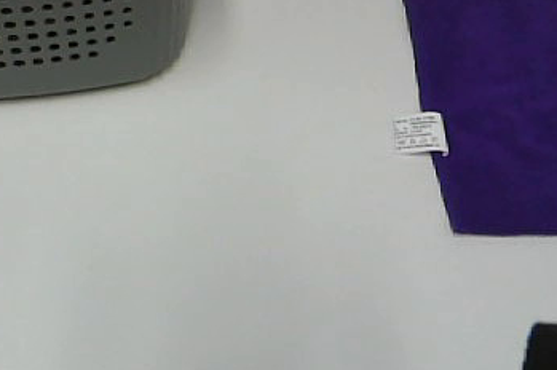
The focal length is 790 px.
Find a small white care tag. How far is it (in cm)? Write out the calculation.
Position in the image: (418, 131)
Endpoints: (395, 133), (444, 133)
Apparent size = 444 - 395 = 49 px
Actual size ≈ 2.8 cm
Distance from the camera = focal length · actual size / apparent size = 790 · 2.8 / 49 = 45.1 cm
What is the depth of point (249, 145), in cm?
45.2
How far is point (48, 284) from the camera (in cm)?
39.8
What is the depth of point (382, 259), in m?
0.41
